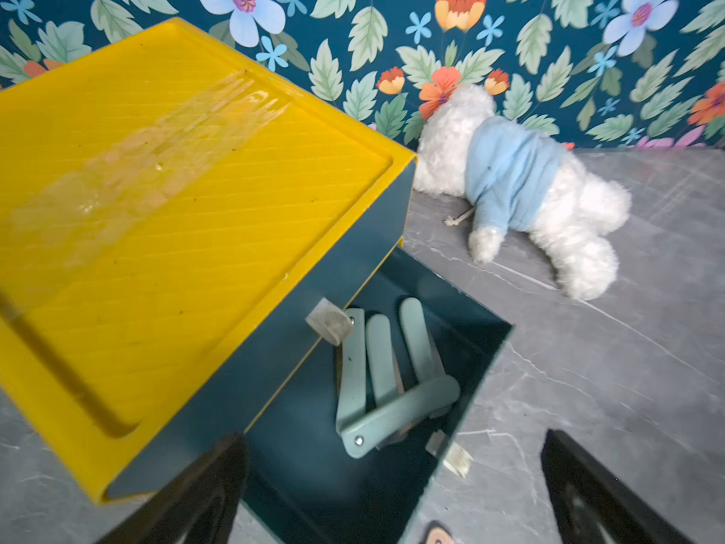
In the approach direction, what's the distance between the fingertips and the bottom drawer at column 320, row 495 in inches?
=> 2.6 inches
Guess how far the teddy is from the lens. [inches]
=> 14.4 inches
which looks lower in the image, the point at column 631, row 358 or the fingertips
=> The fingertips
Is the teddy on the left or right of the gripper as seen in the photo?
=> Right
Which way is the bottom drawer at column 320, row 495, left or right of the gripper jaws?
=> Left
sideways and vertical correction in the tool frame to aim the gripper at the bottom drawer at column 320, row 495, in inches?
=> 2.3 inches to the left and 5.7 inches down
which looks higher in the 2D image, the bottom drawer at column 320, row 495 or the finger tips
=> The finger tips
